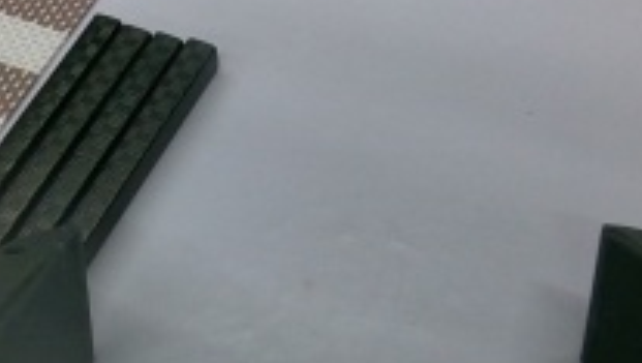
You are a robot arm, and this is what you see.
Q1. How far does the camera sit from the spot at pixel (172, 32)?
A1. The spot at pixel (172, 32) sits about 5.3 inches away.

Q2. How far does the camera sit from the spot at pixel (26, 150)?
A2. The spot at pixel (26, 150) sits about 4.4 inches away.

Q3. How far does the camera sit from the spot at pixel (299, 280)?
A3. The spot at pixel (299, 280) sits about 4.3 inches away.

Q4. How far does the camera sit from the spot at pixel (562, 69)?
A4. The spot at pixel (562, 69) sits about 5.3 inches away.

Q5. How far does the camera sit from the spot at pixel (454, 107)?
A5. The spot at pixel (454, 107) sits about 5.1 inches away.

Q6. How far does the camera sit from the spot at pixel (420, 116)?
A6. The spot at pixel (420, 116) sits about 5.0 inches away.

